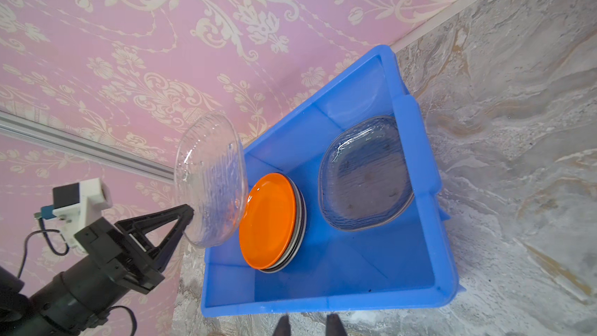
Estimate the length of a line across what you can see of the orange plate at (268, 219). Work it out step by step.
True span ≈ 14.9 cm
Opposite edges: (254, 267), (282, 175)
Span in pixels = √((282 - 254)² + (267 - 175)²) = 96 px
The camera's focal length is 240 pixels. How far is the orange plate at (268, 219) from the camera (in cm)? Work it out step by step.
Distance from the camera = focal length · true span / span in pixels = 240 · 14.9 / 96 = 37.2 cm
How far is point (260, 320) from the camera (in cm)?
41.8
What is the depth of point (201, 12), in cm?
34.7
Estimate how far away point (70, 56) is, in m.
0.418
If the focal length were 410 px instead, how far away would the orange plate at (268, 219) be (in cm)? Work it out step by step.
Distance from the camera = focal length · true span / span in pixels = 410 · 14.9 / 96 = 63.6 cm
